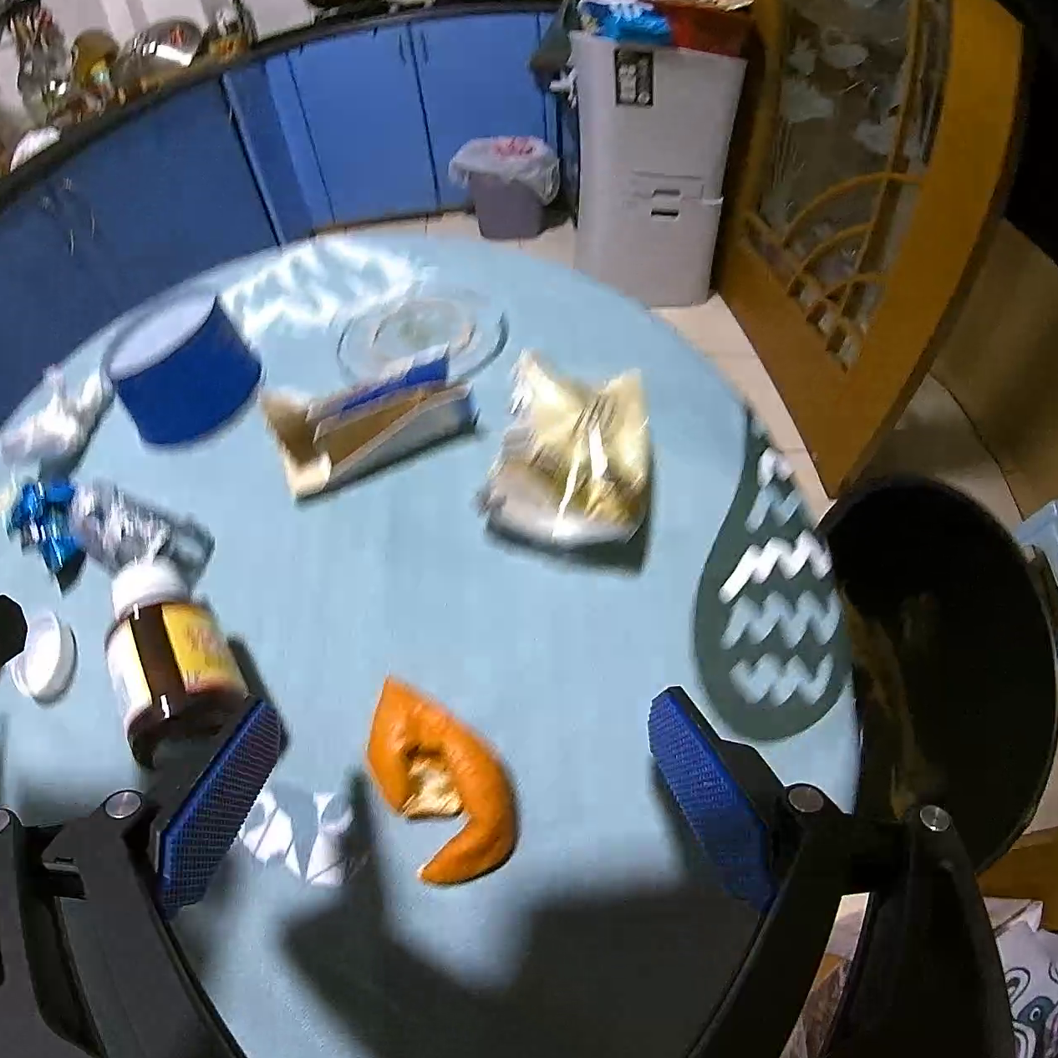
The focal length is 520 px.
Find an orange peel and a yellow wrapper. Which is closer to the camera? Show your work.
Orange peel: pixel (444, 783), depth ≈ 13.6 cm
Yellow wrapper: pixel (577, 457), depth ≈ 16.2 cm
Depths: 13.6 < 16.2
Closer: orange peel
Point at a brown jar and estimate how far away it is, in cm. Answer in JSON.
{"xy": [168, 658], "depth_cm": 12.8}
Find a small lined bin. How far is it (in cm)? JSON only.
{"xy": [511, 185], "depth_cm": 117.1}
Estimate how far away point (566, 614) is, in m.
0.167
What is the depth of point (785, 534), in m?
0.172
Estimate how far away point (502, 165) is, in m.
1.122
